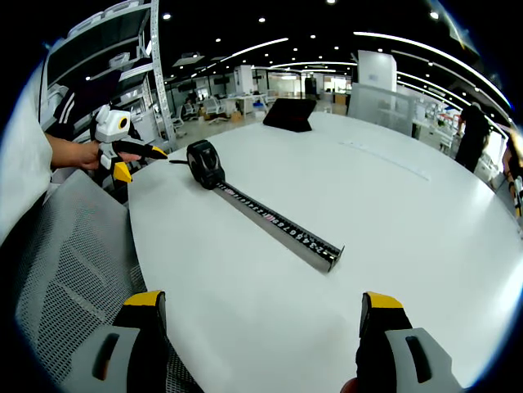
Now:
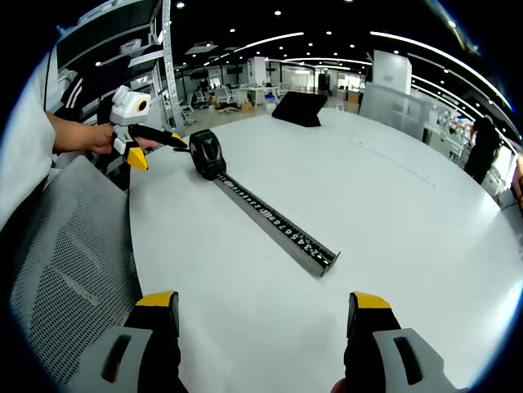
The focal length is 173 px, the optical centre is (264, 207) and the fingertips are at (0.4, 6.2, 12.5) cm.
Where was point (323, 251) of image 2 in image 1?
[328, 247]
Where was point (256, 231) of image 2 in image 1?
[259, 234]
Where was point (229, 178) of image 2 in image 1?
[229, 186]
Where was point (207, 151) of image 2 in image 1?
[205, 161]
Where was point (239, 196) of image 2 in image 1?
[241, 202]
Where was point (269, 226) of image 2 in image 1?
[273, 229]
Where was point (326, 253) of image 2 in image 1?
[331, 249]
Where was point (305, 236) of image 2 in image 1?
[309, 235]
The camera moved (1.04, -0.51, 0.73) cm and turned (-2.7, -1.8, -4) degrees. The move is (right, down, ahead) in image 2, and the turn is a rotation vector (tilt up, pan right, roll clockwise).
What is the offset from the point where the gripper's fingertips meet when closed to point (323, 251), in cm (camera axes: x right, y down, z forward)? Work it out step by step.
Same point in image 1: (328, 247)
Lens distortion: small
Without the rotation = (328, 247) rotated by (2.7, 1.8, 4) degrees = (331, 243)
Disparity in x = 331 - 323 = 8 px, too small to triangulate
Depth ≈ 16.6 cm
Right of the camera ≈ 6.1 cm
Down from the camera ≈ 4.5 cm
From the fingertips = (right, down, depth) - fingertips = (6.1, 4.5, 16.6) - (0.4, 6.2, 12.5) = (5.7, -1.7, 4.1) cm
Between the fingers? no
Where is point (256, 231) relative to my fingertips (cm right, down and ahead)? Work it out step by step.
Same point in image 1: (259, 234)
Lens distortion: small
Without the rotation = (259, 234) rotated by (2.7, 1.8, 4) degrees = (263, 225)
Disparity in x = 263 - 256 = 7 px, too small to triangulate
Depth ≈ 20.8 cm
Right of the camera = (x - centre x) × depth / focal length = (256 - 264) × 20.8 / 173 = -1.0 cm
Down from the camera = (y - centre y) × depth / focal length = (231 - 207) × 20.8 / 173 = 2.9 cm
From the fingertips = (right, down, depth) - fingertips = (-1.0, 2.9, 20.8) - (0.4, 6.2, 12.5) = (-1.4, -3.3, 8.3) cm
Between the fingers? no
